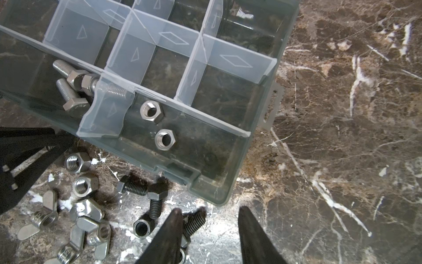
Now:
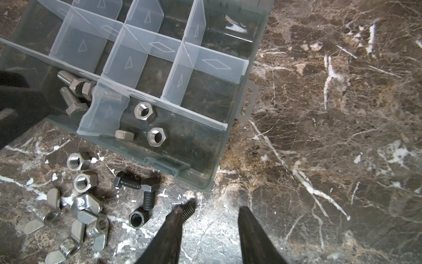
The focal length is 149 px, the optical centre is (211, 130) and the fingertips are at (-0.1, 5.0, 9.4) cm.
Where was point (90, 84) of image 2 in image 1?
[90, 77]
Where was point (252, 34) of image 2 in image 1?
[275, 27]
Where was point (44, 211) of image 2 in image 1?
[40, 216]
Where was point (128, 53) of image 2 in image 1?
[135, 44]
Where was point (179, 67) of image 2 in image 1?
[195, 63]
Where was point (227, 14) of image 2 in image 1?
[248, 3]
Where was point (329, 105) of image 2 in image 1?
[355, 112]
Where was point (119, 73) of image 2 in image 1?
[125, 67]
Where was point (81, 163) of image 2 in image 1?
[80, 164]
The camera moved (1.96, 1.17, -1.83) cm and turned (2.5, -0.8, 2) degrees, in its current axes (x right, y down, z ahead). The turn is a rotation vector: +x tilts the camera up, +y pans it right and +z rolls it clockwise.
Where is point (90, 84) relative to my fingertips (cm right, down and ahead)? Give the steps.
Same point in image 1: (90, 77)
Lens distortion: small
Corrected for the turn = (90, 77) rotated by (-2.5, 0.8, -2) degrees = (93, 89)
Disparity in y = 89 - 84 = 5 px, too small to triangulate
Depth: about 19.8 cm
Right of the camera: about -16.2 cm
Down from the camera: about -5.8 cm
From the fingertips = (right, down, depth) - fingertips = (-16.2, -5.8, 19.8) - (-0.1, 5.0, 9.4) = (-16.1, -10.8, 10.4) cm
Would closing now pinch that exact spot? no
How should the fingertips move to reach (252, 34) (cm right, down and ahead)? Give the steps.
Same point in image 1: (275, 27)
Lens distortion: small
Corrected for the turn = (275, 27) rotated by (-2.5, 0.8, -2) degrees = (272, 34)
Disparity in x = 272 - 252 = 20 px
Pixels from centre = 272 - 211 = 61 px
Depth = (focal length * move right - pixels from centre * move ahead) / disparity = (149 * 1.96 - 61 * (-1.83)) / 20 = (292.04 - (-111.63)) / 20 = 403.67 / 20 = 20.2 cm
Right of the camera: about 5.7 cm
Down from the camera: about -12.3 cm
From the fingertips = (right, down, depth) - fingertips = (5.7, -12.3, 20.2) - (-0.1, 5.0, 9.4) = (5.8, -17.3, 10.8) cm
Would closing now pinch that exact spot? no
